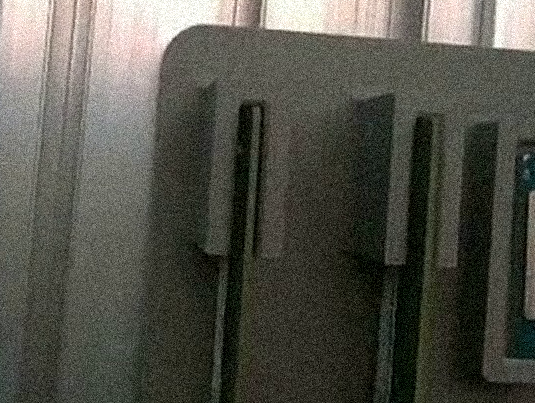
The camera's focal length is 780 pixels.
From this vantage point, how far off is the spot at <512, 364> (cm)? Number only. 18
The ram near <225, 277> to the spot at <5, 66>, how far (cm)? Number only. 7
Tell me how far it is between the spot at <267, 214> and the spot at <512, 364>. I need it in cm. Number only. 7
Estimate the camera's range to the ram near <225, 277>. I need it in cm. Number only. 16
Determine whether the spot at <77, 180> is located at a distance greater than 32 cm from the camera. No.
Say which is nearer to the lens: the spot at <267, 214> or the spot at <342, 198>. spot at <267, 214>
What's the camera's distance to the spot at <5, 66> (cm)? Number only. 17
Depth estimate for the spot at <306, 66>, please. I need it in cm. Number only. 18
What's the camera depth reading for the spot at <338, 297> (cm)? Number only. 18
